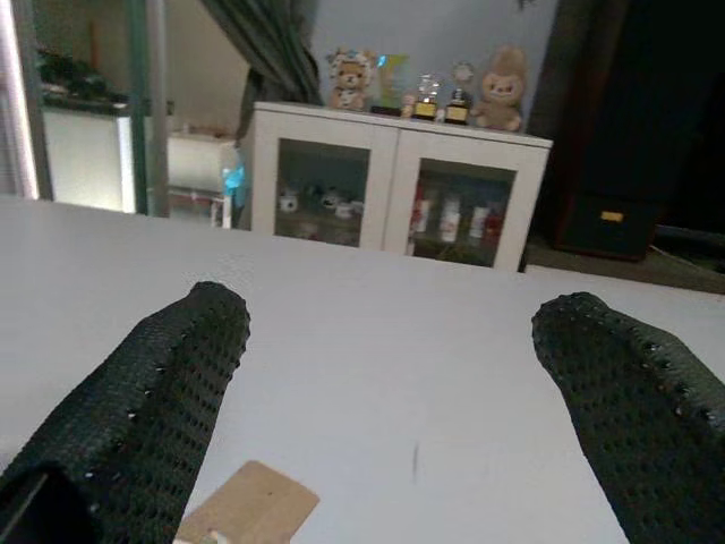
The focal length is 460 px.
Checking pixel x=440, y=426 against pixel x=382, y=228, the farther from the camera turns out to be pixel x=382, y=228.
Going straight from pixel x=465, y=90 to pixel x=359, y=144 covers 37.1 cm.
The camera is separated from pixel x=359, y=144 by 104.0 cm.
